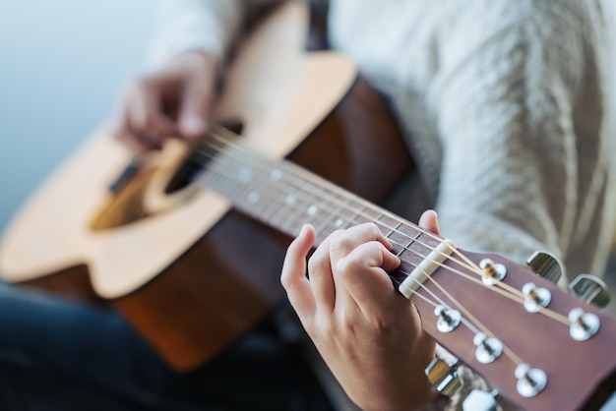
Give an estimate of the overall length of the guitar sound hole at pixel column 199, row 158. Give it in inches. About 3.8 inches
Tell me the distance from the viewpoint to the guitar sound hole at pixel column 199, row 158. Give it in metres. About 1.037 metres
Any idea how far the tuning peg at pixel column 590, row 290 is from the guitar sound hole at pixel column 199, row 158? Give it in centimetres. About 52.4 centimetres
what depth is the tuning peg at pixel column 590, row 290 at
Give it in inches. About 23.2 inches
